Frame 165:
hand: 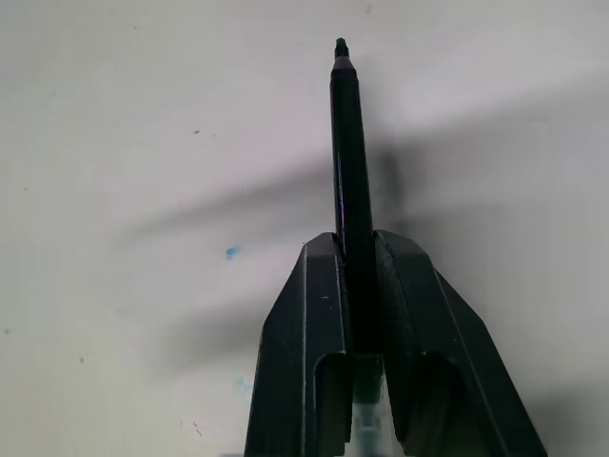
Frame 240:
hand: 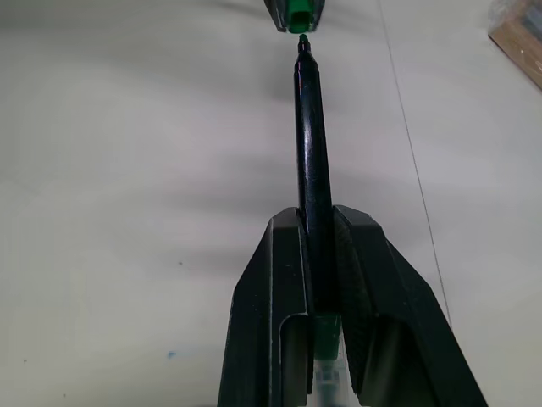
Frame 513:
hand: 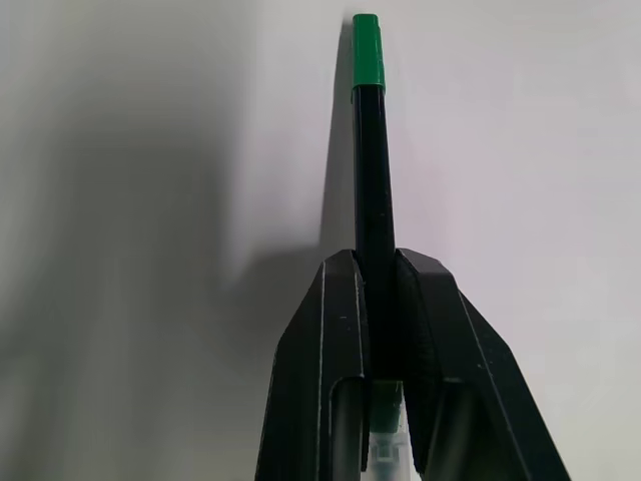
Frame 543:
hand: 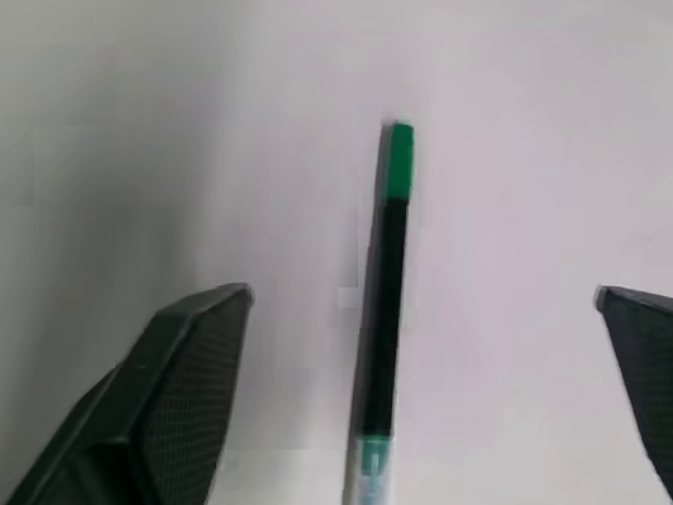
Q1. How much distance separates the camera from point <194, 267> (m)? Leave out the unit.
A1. 0.152

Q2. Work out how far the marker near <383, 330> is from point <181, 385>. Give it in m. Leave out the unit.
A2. 0.101

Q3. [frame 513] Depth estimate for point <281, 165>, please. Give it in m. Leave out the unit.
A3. 0.117

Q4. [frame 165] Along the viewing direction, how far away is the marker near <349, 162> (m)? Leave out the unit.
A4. 0.095

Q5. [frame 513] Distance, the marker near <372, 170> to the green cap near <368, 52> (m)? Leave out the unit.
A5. 0.042

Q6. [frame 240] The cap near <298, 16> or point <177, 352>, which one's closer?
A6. cap near <298, 16>

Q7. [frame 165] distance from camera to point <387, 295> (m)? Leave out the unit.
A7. 0.076

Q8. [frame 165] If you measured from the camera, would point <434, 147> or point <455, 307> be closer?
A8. point <455, 307>

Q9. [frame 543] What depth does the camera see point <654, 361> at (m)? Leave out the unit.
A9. 0.081

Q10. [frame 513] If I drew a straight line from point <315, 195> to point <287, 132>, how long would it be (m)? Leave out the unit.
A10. 0.022

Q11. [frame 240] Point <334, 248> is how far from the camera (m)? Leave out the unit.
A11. 0.086

